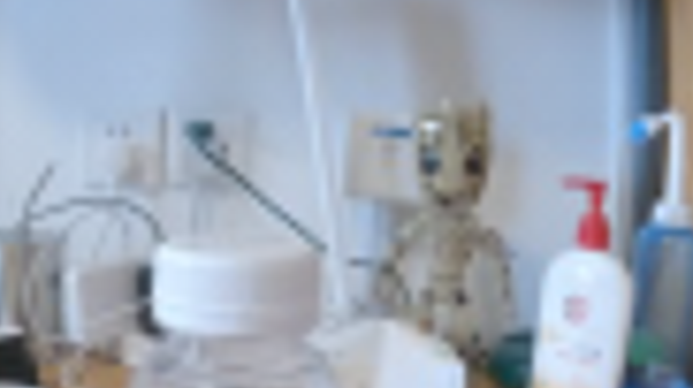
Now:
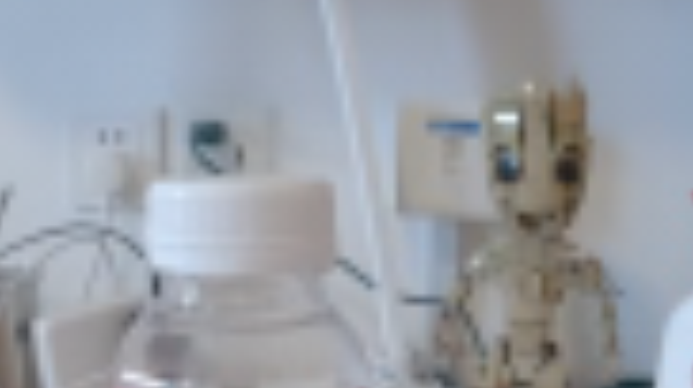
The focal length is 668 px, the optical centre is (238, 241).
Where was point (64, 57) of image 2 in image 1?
[83, 63]
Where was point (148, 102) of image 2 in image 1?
[151, 103]
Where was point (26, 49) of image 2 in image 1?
[51, 55]
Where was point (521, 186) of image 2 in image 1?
[439, 175]
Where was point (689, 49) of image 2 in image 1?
[584, 77]
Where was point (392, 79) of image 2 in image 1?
[345, 95]
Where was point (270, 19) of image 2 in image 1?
[252, 43]
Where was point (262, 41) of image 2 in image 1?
[245, 61]
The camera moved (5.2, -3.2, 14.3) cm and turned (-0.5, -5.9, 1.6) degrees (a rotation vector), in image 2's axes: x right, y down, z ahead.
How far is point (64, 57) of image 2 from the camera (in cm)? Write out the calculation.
Match in image 1: (83, 63)
Lens distortion: too large to triangulate
Depth: about 54.9 cm
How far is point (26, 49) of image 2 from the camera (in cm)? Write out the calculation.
Match in image 1: (51, 55)
Lens distortion: too large to triangulate
Depth: about 55.5 cm
